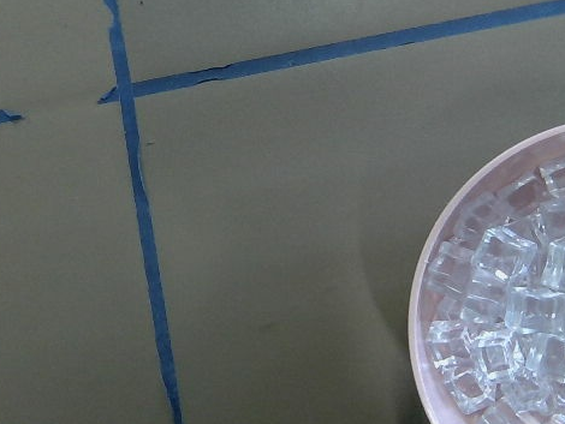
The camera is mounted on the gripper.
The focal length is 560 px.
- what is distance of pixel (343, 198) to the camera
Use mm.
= 363
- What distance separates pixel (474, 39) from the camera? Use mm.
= 354
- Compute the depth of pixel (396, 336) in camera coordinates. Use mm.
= 358
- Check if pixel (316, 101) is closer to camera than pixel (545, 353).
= no
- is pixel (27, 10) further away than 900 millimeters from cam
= no
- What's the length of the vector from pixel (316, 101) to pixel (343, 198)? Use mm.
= 67
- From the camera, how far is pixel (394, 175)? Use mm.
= 359
